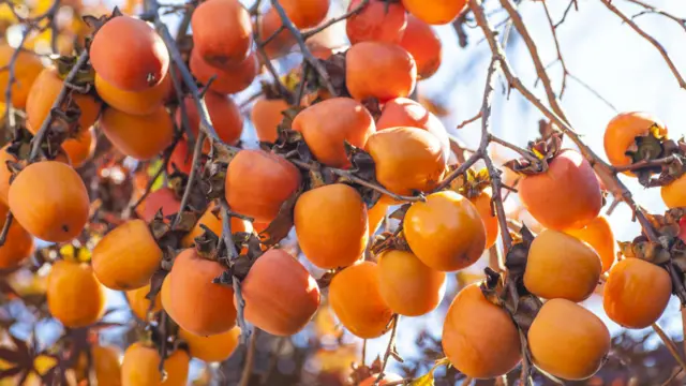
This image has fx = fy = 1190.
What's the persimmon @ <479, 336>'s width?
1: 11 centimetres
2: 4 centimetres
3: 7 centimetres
3
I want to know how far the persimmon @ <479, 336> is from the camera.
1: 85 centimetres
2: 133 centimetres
1
